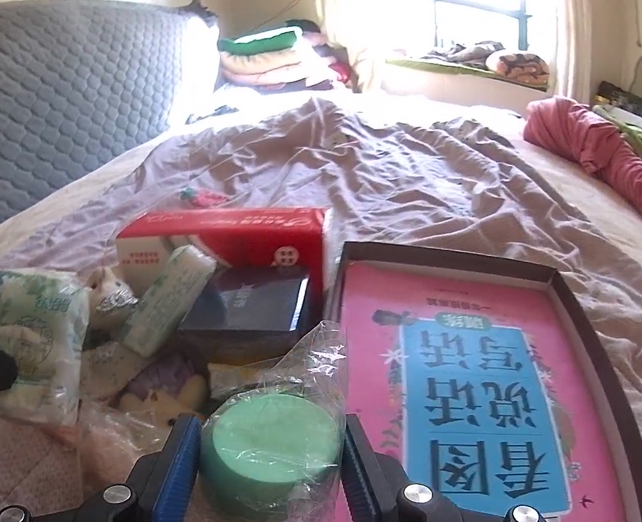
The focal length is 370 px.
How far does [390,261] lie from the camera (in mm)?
344

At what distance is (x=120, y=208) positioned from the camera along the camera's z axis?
0.517 meters

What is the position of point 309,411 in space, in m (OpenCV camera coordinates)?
(-0.003, 0.044, 0.102)

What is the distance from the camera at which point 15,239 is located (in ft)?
1.500

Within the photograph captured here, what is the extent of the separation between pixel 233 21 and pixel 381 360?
2877 millimetres

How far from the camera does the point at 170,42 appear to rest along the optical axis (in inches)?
48.32

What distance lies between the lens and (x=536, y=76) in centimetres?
238.0

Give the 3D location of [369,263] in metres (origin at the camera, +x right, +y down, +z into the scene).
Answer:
(0.045, 0.002, 0.345)

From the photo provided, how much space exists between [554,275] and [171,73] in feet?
4.665

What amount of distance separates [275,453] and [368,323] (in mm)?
205

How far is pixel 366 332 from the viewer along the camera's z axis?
0.279 m

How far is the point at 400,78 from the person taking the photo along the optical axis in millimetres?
2629

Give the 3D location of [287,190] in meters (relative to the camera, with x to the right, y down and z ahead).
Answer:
(-0.046, -0.101, 0.525)

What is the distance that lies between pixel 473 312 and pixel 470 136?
58.9cm

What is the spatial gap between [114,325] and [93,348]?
0.031 m

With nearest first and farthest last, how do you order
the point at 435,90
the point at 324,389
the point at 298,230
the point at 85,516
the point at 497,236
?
the point at 85,516 → the point at 324,389 → the point at 298,230 → the point at 497,236 → the point at 435,90

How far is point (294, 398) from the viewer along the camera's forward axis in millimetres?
106

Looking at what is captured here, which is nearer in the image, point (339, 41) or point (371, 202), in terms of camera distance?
point (371, 202)

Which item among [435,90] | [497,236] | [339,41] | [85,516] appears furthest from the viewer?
[435,90]

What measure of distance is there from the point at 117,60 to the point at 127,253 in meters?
1.012

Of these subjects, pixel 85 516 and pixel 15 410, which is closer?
pixel 85 516

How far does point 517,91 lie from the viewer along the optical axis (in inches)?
97.76

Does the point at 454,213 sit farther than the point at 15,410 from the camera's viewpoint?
Yes
